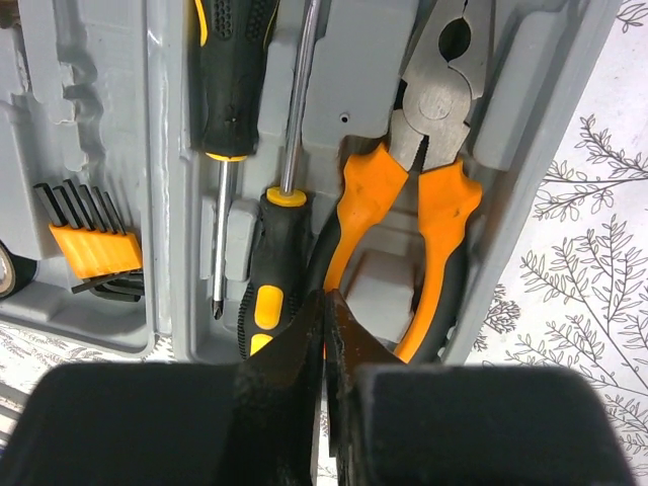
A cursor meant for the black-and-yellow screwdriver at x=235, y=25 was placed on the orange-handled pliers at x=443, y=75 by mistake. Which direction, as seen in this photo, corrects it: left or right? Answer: Left.
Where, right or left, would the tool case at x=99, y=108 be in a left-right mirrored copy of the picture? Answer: Right.
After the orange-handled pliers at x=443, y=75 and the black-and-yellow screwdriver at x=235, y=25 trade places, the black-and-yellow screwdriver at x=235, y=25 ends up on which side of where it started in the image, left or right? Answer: Right.
